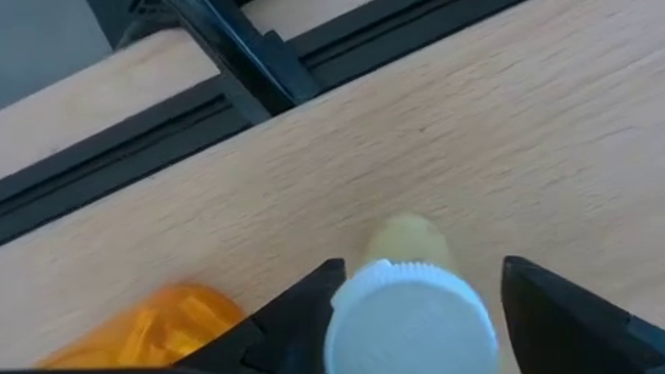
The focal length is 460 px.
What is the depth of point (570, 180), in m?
0.123
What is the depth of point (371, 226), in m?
0.126
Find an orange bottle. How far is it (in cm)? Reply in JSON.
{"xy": [147, 330], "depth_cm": 12.9}
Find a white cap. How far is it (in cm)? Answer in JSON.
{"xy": [411, 351], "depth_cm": 6.8}
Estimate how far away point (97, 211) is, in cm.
13.4
